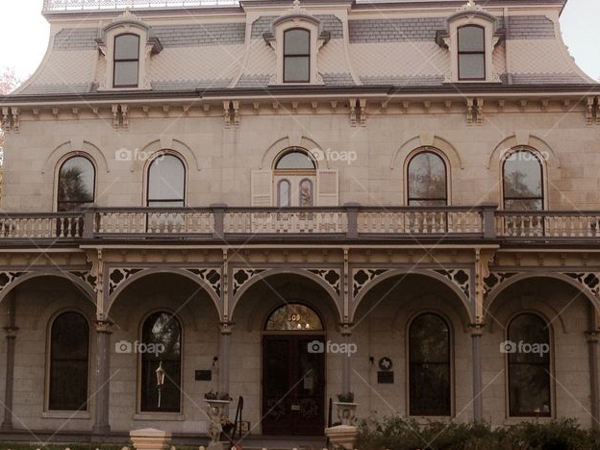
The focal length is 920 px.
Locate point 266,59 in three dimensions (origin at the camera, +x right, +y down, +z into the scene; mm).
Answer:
(-917, -4590, 25324)

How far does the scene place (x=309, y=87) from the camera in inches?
941

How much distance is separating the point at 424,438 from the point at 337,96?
15.0 metres

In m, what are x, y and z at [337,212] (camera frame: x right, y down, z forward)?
(0.88, -0.31, 21.66)

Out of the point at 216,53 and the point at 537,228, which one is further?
the point at 216,53

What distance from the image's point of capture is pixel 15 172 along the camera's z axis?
985 inches

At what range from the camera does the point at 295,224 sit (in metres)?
21.8

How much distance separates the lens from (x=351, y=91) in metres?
23.8

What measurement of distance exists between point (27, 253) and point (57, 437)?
4530 millimetres

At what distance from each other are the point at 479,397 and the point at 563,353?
3.47 metres

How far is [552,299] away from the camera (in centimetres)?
2310

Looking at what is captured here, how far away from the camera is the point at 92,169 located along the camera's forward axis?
25.0 meters

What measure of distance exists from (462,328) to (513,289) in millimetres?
1625

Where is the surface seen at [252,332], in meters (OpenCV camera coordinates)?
(-1.22, 2.75, 23.59)

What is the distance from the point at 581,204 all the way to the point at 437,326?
192 inches

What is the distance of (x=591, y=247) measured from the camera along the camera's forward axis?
69.1 feet

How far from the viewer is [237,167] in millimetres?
24199

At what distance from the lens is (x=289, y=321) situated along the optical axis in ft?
77.6

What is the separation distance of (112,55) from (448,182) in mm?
9940
